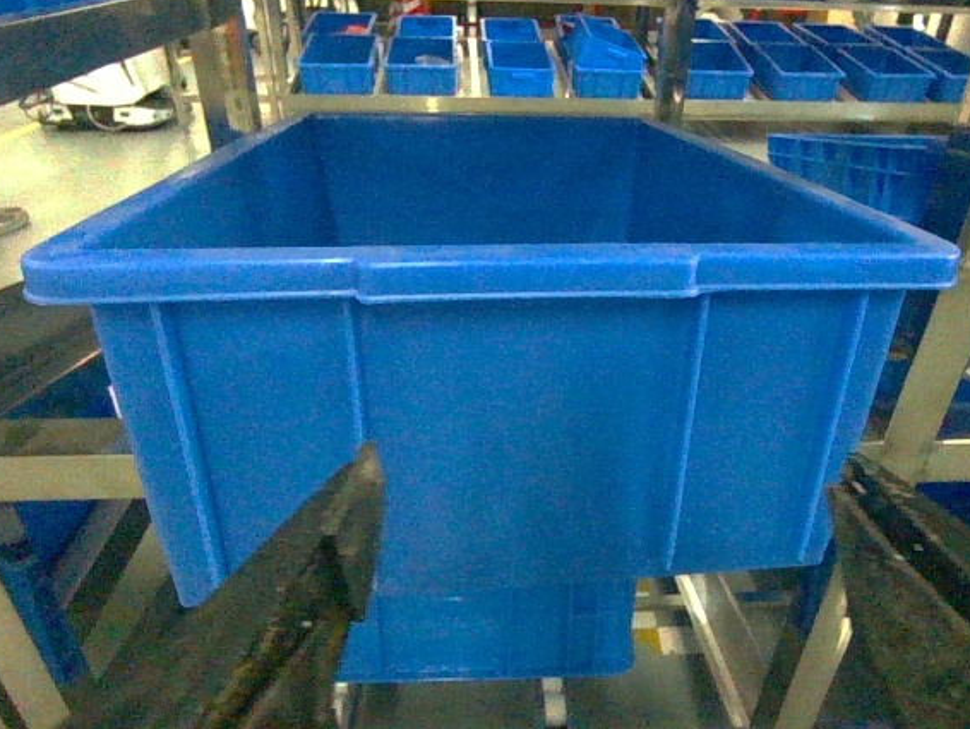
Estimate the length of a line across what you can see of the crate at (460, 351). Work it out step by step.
Actual span ≈ 30.6 cm
Edge pixels: (109, 365), (890, 334)
Apparent span = √((890 - 109)² + (365 - 334)²) = 782 px
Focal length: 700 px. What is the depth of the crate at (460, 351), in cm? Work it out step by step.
Distance = focal length · actual span / apparent span = 700 · 30.6 / 782 = 27.4 cm
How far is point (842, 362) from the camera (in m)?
0.285
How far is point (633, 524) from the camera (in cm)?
31.3
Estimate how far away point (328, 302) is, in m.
0.247
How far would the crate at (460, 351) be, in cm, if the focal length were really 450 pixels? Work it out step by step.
Distance = focal length · actual span / apparent span = 450 · 30.6 / 782 = 17.6 cm
